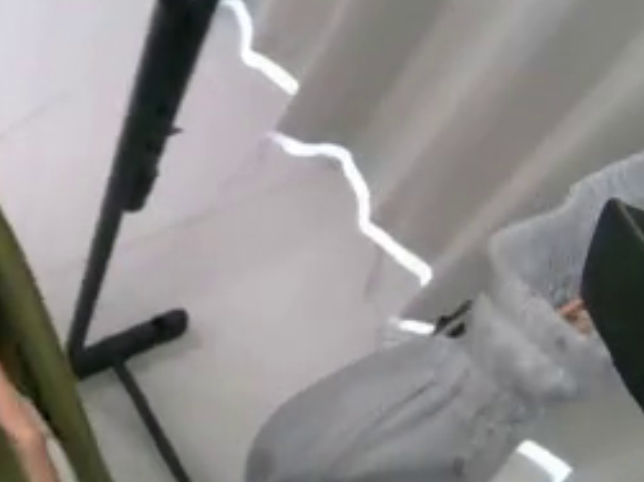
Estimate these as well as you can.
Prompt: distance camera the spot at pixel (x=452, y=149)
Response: about 135 centimeters

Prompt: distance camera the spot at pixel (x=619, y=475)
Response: about 133 centimeters

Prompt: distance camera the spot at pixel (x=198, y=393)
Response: about 129 centimeters

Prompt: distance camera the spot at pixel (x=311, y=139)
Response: about 160 centimeters

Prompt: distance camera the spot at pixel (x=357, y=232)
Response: about 158 centimeters

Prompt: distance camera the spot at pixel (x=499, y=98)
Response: about 124 centimeters

